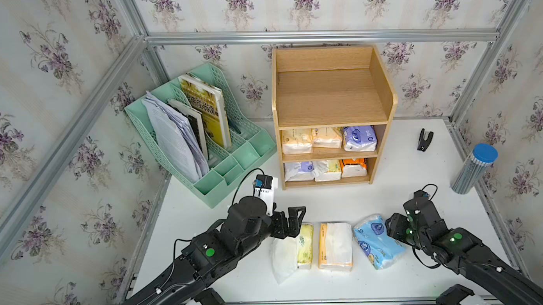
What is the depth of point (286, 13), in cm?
93.6
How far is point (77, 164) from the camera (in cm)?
72.1
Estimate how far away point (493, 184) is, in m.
1.042
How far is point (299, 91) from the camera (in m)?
0.865
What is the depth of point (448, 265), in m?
0.591
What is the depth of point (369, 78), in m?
0.904
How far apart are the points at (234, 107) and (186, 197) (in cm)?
37.9
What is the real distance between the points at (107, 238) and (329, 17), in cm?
95.3
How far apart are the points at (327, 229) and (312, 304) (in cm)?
20.7
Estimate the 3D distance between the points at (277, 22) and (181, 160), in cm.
55.6
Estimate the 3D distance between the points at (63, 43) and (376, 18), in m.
0.870
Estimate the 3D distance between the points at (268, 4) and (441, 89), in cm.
74.6
